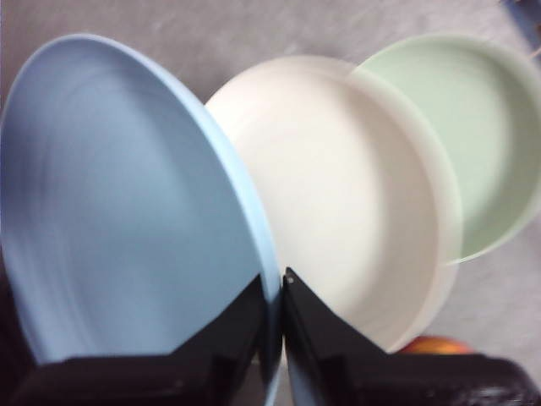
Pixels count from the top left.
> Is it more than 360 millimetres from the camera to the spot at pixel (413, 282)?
no
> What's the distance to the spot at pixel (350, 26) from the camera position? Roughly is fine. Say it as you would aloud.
five hundred twenty-three millimetres
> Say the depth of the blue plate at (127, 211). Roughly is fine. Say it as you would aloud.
one hundred seventy-six millimetres
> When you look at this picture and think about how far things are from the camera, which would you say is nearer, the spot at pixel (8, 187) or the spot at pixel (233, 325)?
the spot at pixel (233, 325)
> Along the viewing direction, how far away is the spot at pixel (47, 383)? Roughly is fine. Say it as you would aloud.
fifty-three millimetres
